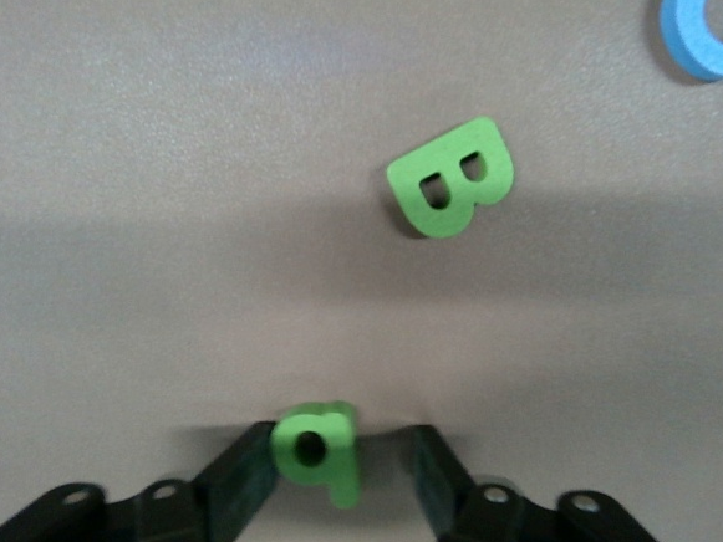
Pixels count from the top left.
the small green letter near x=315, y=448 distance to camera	149 mm
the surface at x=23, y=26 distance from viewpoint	129 mm
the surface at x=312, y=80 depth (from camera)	130 mm
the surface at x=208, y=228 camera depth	138 mm
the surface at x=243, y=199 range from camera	137 mm
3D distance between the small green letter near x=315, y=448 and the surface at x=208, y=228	74 mm
